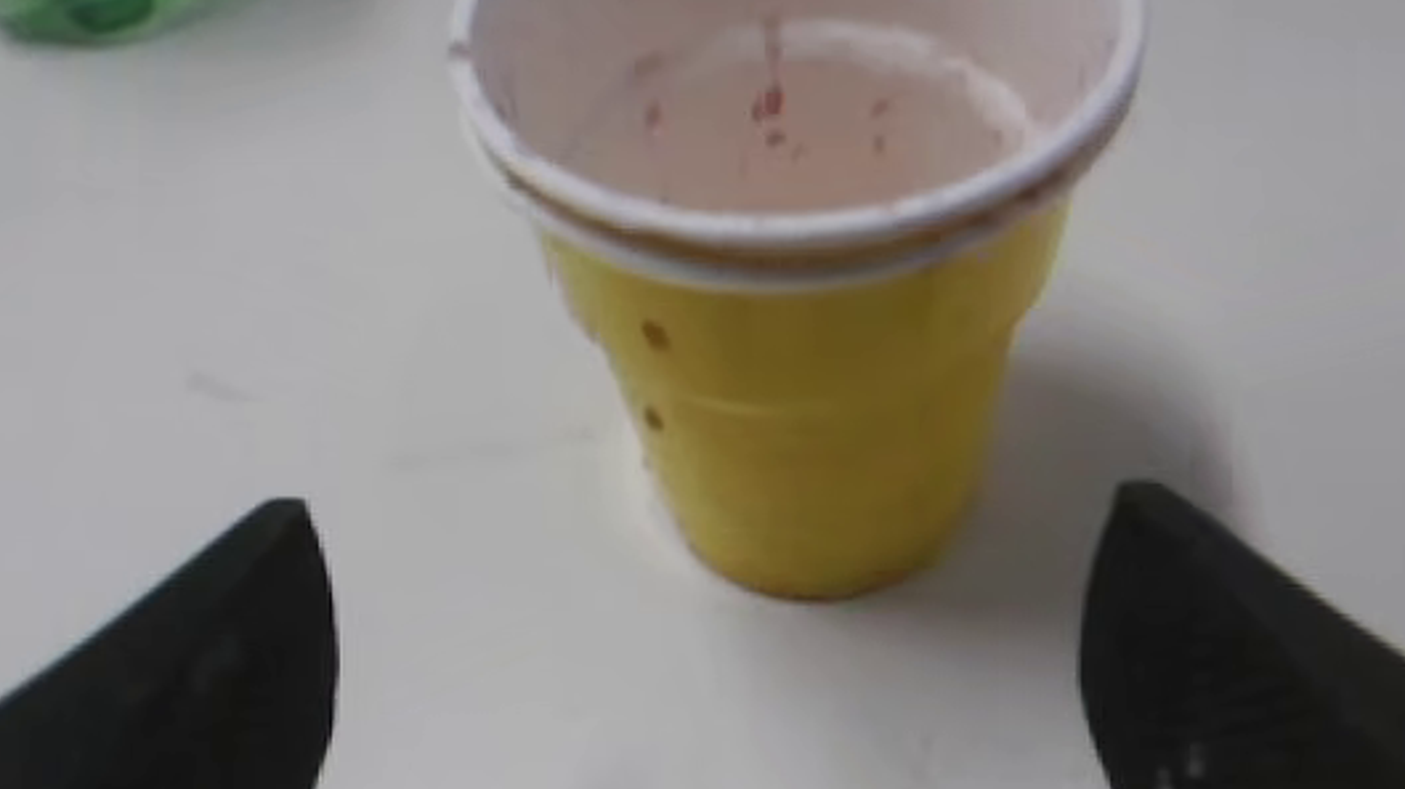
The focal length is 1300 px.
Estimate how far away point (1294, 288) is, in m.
0.209
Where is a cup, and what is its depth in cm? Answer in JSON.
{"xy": [795, 81], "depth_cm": 17.2}
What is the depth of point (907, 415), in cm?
14.1
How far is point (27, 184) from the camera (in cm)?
25.2
